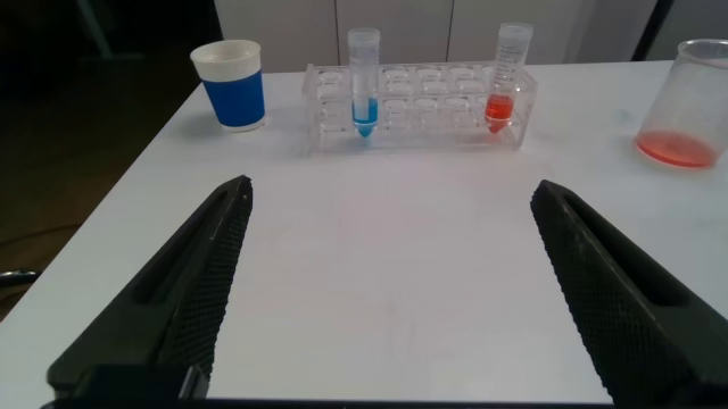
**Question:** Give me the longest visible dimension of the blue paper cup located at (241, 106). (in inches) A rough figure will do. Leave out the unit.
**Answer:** 4

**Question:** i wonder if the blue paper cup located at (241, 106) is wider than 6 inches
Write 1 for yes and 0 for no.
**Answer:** 0

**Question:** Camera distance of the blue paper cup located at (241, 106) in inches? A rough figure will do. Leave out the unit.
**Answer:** 17

